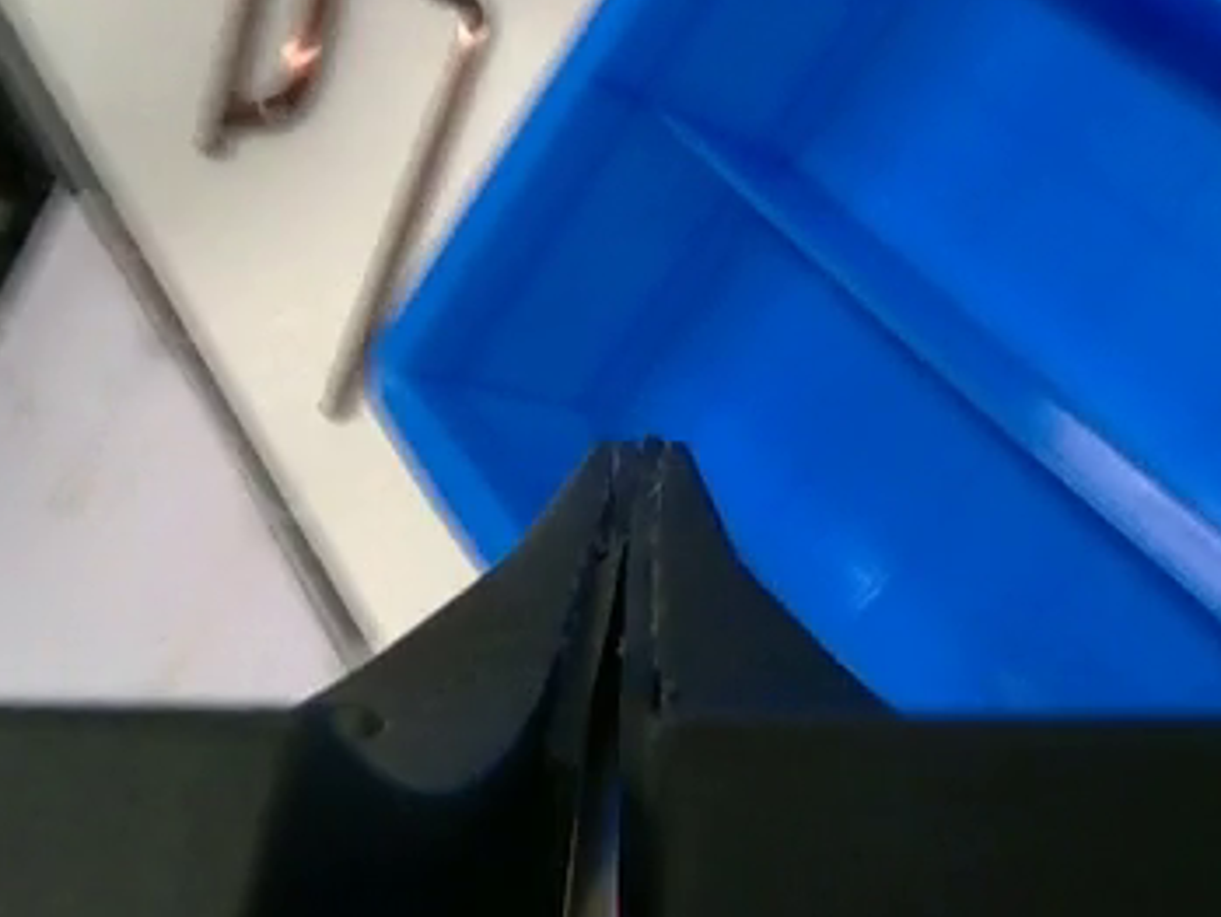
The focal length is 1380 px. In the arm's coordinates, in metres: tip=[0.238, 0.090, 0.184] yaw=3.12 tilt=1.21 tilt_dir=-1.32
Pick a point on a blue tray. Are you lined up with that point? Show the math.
Blue tray: at (1177, 127)
Where the gripper would land if lowered straight down: (1143, 563)
Offset right in the image: about 0.014 m
Offset up in the image: about 0.093 m
Image right, in the arm's axes = (cos(yaw), sin(yaw)) = (cos(3.12), sin(3.12)) = (-1.000, 0.022)
Image up, in the arm's axes = (-sin(yaw), cos(yaw)) = (-0.022, -1.000)
Move = offset right * image right + offset up * image up = 0.014 * (-1.000, 0.022) + 0.093 * (-0.022, -1.000) = (-0.016, -0.093) m
Goal = tip + move = (0.238, 0.090) + (-0.016, -0.093) = (0.222, -0.003) m
Distance to move = sqrt((-0.016)^2 + (-0.093)^2) = 0.094 m
Lined up (within 0.02 m)? 0.094 >= 0.02, so no
